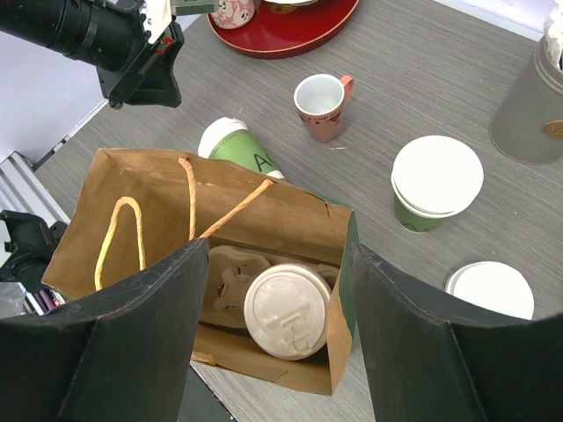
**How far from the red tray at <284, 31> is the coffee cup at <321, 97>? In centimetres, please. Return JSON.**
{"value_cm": 22.2}

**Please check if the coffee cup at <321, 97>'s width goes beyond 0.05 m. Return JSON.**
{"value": true}

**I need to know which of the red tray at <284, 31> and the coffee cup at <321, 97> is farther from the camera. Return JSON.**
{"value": "red tray"}

